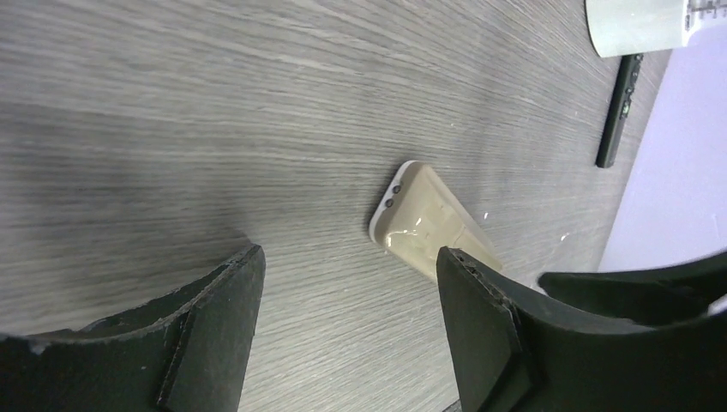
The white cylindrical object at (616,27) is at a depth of 31.6cm.
